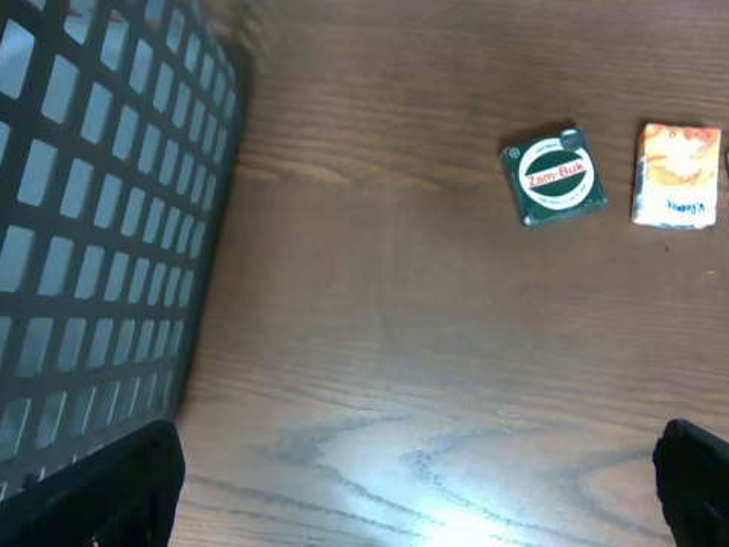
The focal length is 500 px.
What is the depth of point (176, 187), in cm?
30.8
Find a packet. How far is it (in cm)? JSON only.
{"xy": [675, 199], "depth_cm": 36.2}
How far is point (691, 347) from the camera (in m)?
0.374
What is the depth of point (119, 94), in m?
0.236
